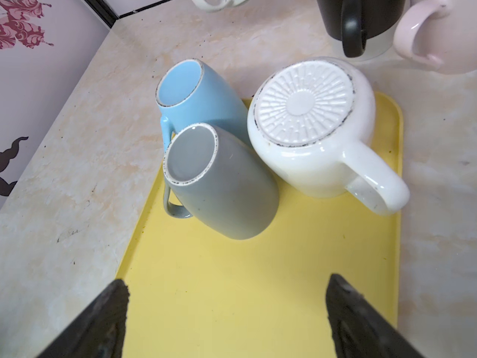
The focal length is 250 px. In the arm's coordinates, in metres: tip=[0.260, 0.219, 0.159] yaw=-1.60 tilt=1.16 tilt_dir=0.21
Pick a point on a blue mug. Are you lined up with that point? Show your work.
Blue mug: at (194, 95)
Spot straight below the gripper: (310, 315)
Error right in the image ≈ -0.047 m
Error up in the image ≈ 0.156 m
Image right, in the arm's axes = (cos(yaw), sin(yaw)) = (cos(-1.60), sin(-1.60)) = (-0.029, -1.000)
Image up, in the arm's axes = (-sin(yaw), cos(yaw)) = (1.000, -0.029)
Move = error right · image right + error up · image up = -0.047 · (-0.029, -1.000) + 0.156 · (1.000, -0.029) = (0.157, 0.042) m
Goal = tip + move = (0.260, 0.219) + (0.157, 0.042) = (0.417, 0.261) m
Distance to move = √(0.157² + 0.042²) = 0.163 m
Lined up (within 0.02 m)? 0.163 ≥ 0.02, so no
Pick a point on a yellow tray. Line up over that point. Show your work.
Yellow tray: at (226, 317)
Spot straight below the gripper: (310, 315)
Error right in the image ≈ -0.074 m
Error up in the image ≈ 0.002 m
Image right, in the arm's axes = (cos(yaw), sin(yaw)) = (cos(-1.60), sin(-1.60)) = (-0.029, -1.000)
Image up, in the arm's axes = (-sin(yaw), cos(yaw)) = (1.000, -0.029)
Move = error right · image right + error up · image up = -0.074 · (-0.029, -1.000) + 0.002 · (1.000, -0.029) = (0.004, 0.074) m
Goal = tip + move = (0.260, 0.219) + (0.004, 0.074) = (0.264, 0.293) m
Distance to move = √(0.004² + 0.074²) = 0.074 m
Lined up already (within 0.02 m)? 0.074 ≥ 0.02, so no
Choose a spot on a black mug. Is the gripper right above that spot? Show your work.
Black mug: at (358, 6)
Spot straight below the gripper: (310, 315)
Error right in the image ≈ 0.102 m
Error up in the image ≈ 0.195 m
Image right, in the arm's axes = (cos(yaw), sin(yaw)) = (cos(-1.60), sin(-1.60)) = (-0.029, -1.000)
Image up, in the arm's axes = (-sin(yaw), cos(yaw)) = (1.000, -0.029)
Move = error right · image right + error up · image up = 0.102 · (-0.029, -1.000) + 0.195 · (1.000, -0.029) = (0.192, -0.108) m
Goal = tip + move = (0.260, 0.219) + (0.192, -0.108) = (0.452, 0.111) m
Distance to move = √(0.192² + (-0.108)²) = 0.220 m
Lined up (within 0.02 m)? 0.220 ≥ 0.02, so no
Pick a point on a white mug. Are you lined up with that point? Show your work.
White mug: at (311, 112)
Spot straight below the gripper: (310, 315)
Error right in the image ≈ 0.045 m
Error up in the image ≈ 0.108 m
Image right, in the arm's axes = (cos(yaw), sin(yaw)) = (cos(-1.60), sin(-1.60)) = (-0.029, -1.000)
Image up, in the arm's axes = (-sin(yaw), cos(yaw)) = (1.000, -0.029)
Move = error right · image right + error up · image up = 0.045 · (-0.029, -1.000) + 0.108 · (1.000, -0.029) = (0.107, -0.048) m
Goal = tip + move = (0.260, 0.219) + (0.107, -0.048) = (0.367, 0.171) m
Distance to move = √(0.107² + (-0.048)²) = 0.117 m
Lined up (within 0.02 m)? 0.117 ≥ 0.02, so no
